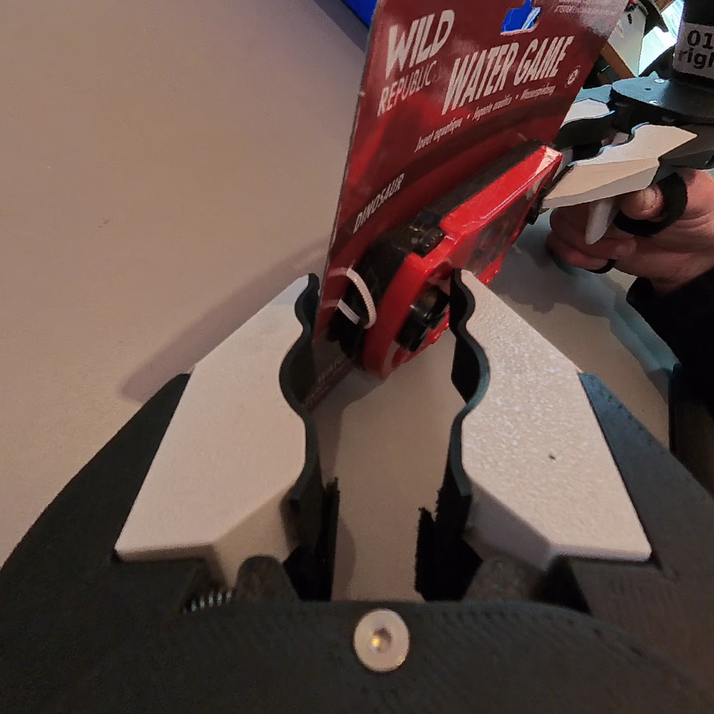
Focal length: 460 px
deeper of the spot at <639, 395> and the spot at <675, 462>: The spot at <639, 395>.
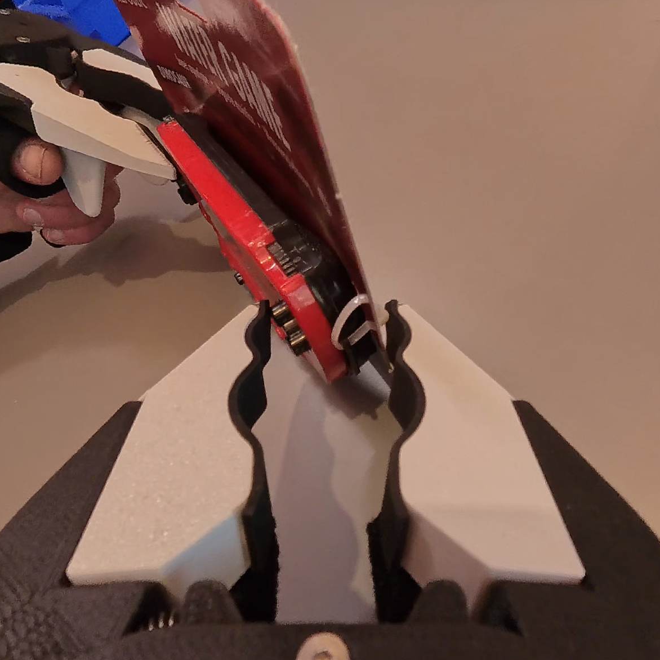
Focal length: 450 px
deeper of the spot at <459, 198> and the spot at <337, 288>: The spot at <459, 198>.
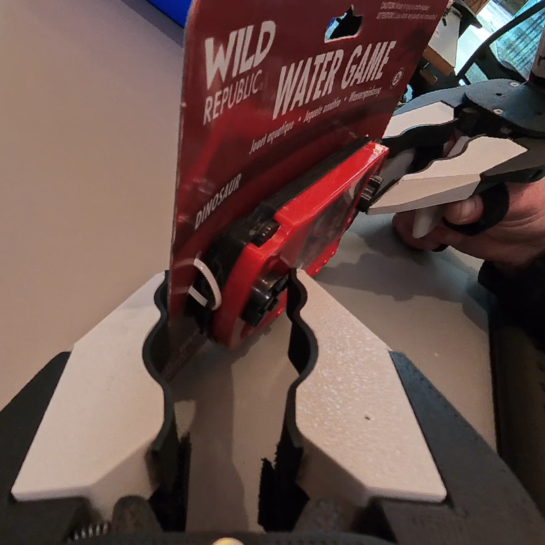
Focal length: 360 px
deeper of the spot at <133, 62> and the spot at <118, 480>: The spot at <133, 62>.
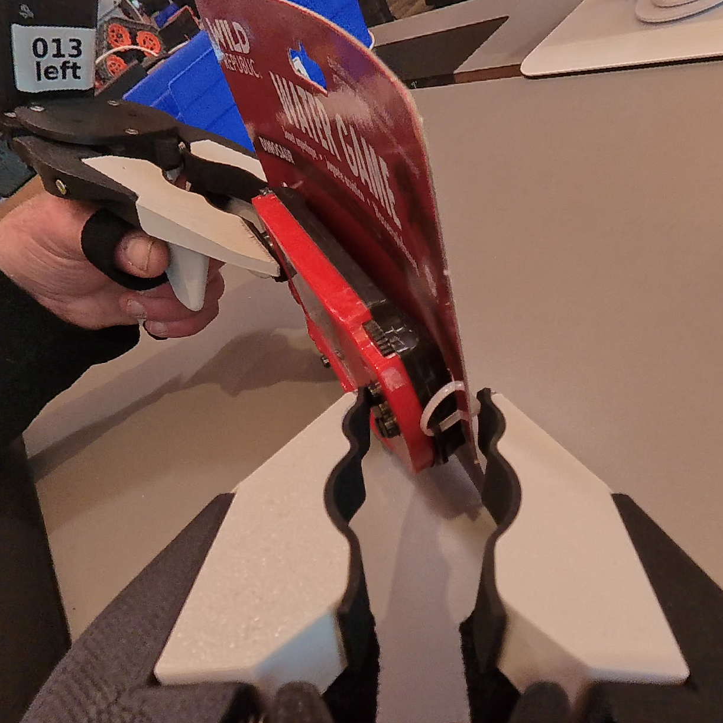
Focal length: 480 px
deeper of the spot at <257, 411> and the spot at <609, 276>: The spot at <257, 411>.
